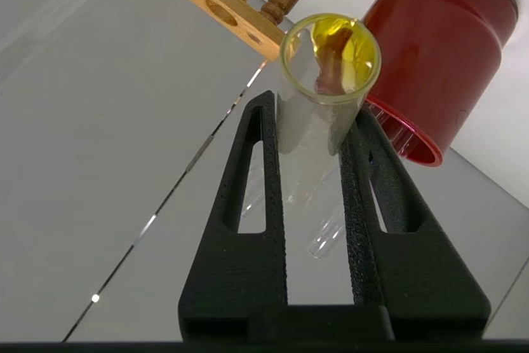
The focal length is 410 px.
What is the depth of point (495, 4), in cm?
20.3
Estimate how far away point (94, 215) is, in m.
0.417
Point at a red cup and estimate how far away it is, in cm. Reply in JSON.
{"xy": [442, 20], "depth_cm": 20.1}
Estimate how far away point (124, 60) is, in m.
0.417
